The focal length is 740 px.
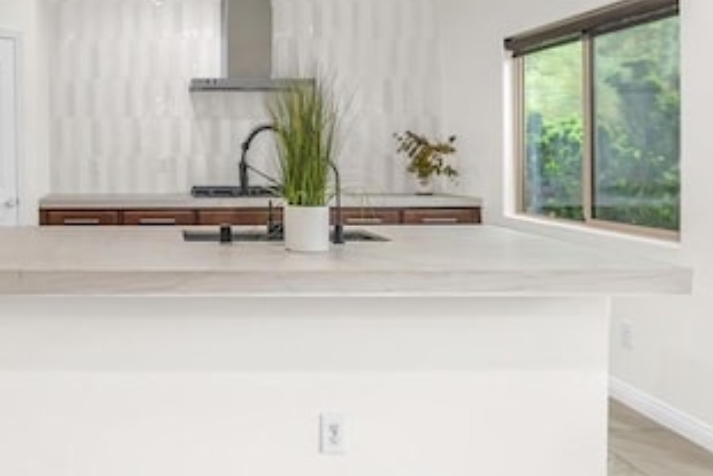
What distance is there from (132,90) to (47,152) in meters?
0.74

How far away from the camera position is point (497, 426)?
236 centimetres

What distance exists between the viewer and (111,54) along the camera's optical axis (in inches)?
193

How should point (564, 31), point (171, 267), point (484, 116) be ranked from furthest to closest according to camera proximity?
point (484, 116) → point (564, 31) → point (171, 267)

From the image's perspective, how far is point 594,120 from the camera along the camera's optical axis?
3990 millimetres

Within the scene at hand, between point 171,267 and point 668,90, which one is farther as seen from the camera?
point 668,90

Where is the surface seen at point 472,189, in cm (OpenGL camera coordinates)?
(73, 34, -512)

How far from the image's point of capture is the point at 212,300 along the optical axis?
2.16 metres

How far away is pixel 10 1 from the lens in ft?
13.4

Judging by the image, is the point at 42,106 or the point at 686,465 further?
the point at 42,106

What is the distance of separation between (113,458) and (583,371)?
1392 millimetres

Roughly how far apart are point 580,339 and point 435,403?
1.49 ft

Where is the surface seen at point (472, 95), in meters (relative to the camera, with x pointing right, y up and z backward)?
(0.74, 0.95, -5.02)

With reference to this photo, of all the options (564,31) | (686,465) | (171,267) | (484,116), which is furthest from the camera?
(484,116)

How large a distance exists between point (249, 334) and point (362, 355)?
1.10 feet

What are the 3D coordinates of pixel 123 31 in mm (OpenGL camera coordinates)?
(-1640, 1455, -4887)

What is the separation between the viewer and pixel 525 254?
229cm

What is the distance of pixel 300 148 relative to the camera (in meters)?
2.21

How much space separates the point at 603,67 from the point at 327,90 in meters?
2.03

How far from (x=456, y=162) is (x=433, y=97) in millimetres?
545

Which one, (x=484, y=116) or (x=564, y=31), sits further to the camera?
(x=484, y=116)

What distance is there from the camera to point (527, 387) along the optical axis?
92.8 inches

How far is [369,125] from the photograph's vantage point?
5.43m
